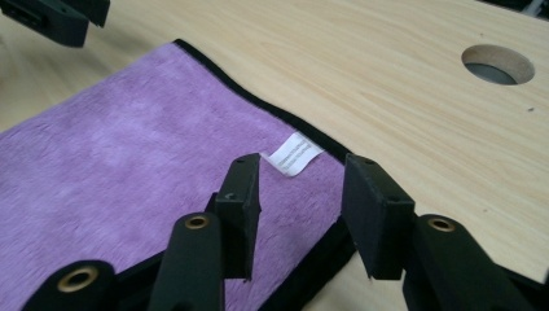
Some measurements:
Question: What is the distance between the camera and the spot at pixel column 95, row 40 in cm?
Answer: 26.0 cm.

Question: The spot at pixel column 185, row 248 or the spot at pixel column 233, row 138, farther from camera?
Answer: The spot at pixel column 233, row 138.

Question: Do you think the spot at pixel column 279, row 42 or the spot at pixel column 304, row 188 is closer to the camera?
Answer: The spot at pixel column 304, row 188.

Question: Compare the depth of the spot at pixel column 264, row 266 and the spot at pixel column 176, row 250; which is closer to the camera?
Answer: The spot at pixel column 176, row 250.

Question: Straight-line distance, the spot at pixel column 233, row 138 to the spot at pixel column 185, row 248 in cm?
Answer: 11.7 cm.

